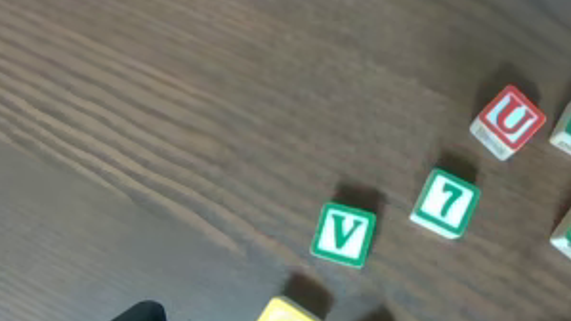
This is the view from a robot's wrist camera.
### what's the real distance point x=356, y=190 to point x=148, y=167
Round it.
13 cm

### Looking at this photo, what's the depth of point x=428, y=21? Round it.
That's 39 cm.

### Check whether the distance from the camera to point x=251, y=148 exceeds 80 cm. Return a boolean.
false

